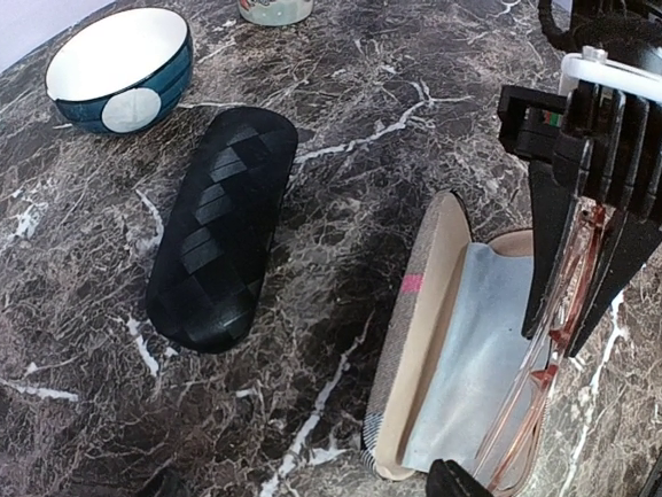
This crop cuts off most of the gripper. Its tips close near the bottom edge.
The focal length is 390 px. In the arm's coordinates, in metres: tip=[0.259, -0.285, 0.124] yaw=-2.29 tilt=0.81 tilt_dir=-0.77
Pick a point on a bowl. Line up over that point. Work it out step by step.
Bowl: pixel (118, 77)
Where the gripper would land: (299, 459)
Offset right in the image ≈ -0.119 m
Offset up in the image ≈ 0.220 m
Image right, in the arm's axes = (cos(yaw), sin(yaw)) = (cos(-2.29), sin(-2.29)) = (-0.659, -0.752)
Image up, in the arm's axes = (-sin(yaw), cos(yaw)) = (0.752, -0.659)
Move = offset right × image right + offset up × image up = -0.119 × (-0.659, -0.752) + 0.220 × (0.752, -0.659) = (0.244, -0.055) m
Goal = tip + move = (0.259, -0.285) + (0.244, -0.055) = (0.503, -0.340) m
Distance to move = √(0.244² + (-0.055)²) = 0.250 m
Lined up to begin with (within 0.02 m)? 0.250 ≥ 0.02, so no
